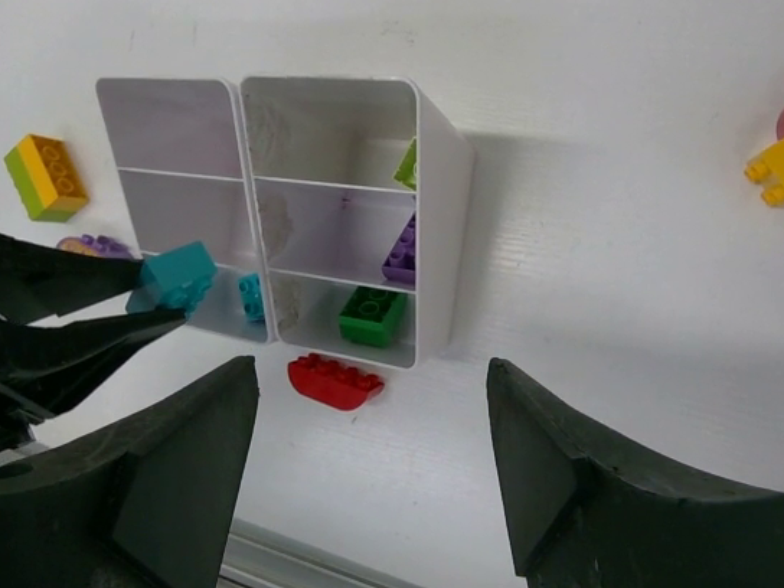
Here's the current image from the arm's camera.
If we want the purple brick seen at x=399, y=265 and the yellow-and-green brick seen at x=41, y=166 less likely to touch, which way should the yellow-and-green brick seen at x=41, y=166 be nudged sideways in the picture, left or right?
Left
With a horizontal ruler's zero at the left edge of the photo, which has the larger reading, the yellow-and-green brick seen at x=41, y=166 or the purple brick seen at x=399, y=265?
The purple brick
